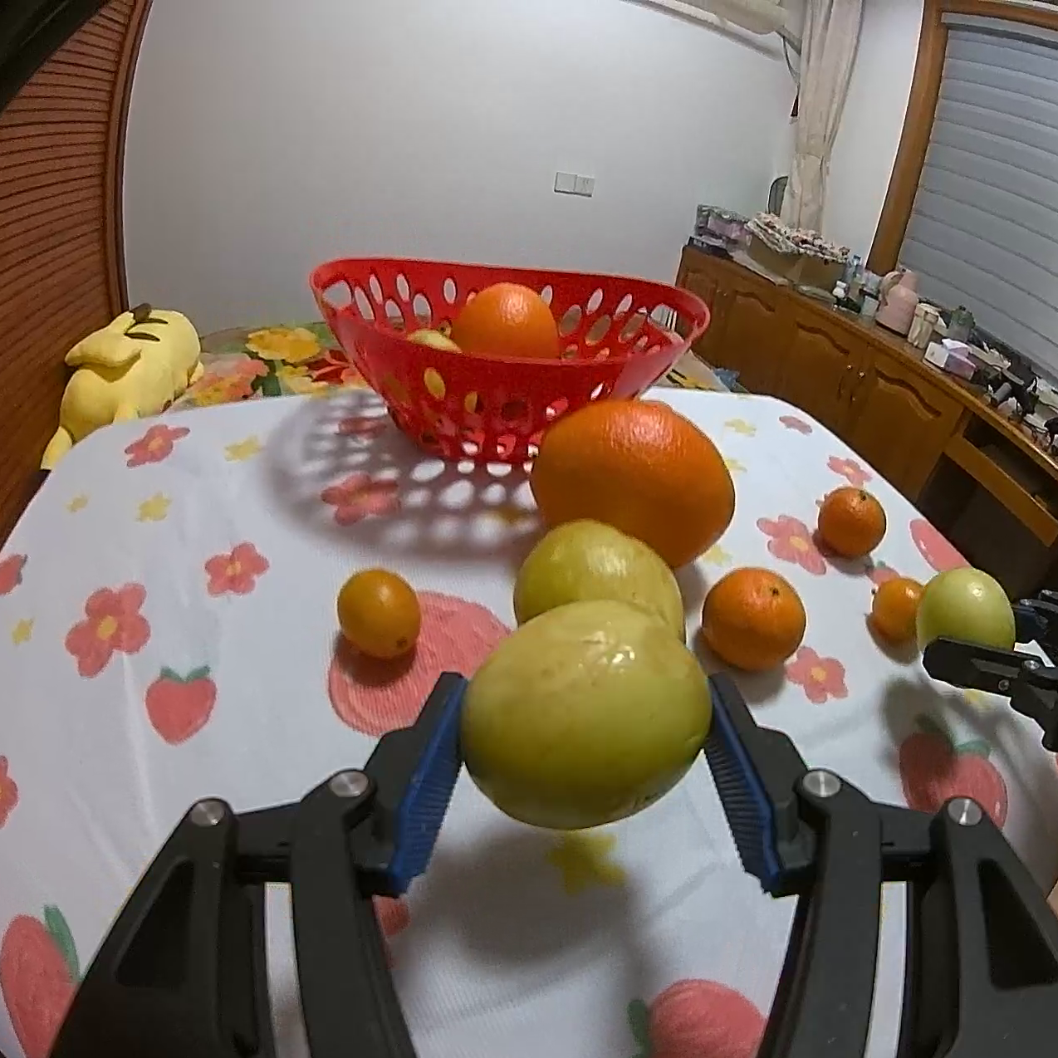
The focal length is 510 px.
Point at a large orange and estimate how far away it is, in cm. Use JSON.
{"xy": [631, 466], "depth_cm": 20.3}
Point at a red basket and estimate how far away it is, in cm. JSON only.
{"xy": [465, 406], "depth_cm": 23.7}
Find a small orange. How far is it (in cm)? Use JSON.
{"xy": [751, 609], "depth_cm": 19.9}
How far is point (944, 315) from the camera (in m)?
1.361
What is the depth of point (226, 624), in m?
0.180
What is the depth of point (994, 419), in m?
0.984
